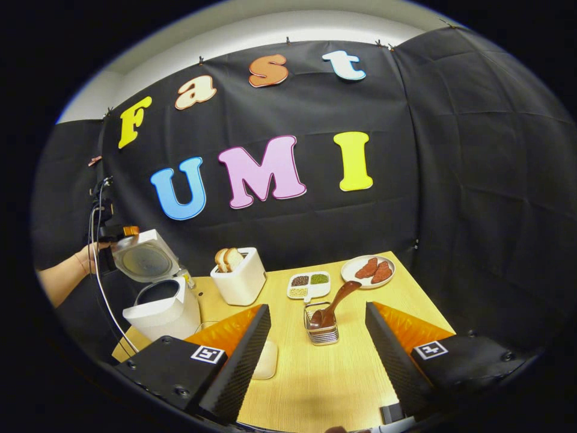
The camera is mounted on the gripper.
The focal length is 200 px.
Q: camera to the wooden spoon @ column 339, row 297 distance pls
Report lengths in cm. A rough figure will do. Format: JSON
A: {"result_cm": 38}
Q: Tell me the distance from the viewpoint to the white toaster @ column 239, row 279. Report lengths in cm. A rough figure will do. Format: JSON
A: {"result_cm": 61}
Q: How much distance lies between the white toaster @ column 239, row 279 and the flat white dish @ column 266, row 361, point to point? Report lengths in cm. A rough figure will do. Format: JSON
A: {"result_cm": 33}
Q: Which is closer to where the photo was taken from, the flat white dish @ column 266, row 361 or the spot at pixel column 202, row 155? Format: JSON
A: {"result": "flat white dish @ column 266, row 361"}
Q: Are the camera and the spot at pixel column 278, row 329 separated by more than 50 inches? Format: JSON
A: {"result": false}
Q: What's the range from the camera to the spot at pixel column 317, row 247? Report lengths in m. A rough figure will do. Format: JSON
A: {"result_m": 0.95}
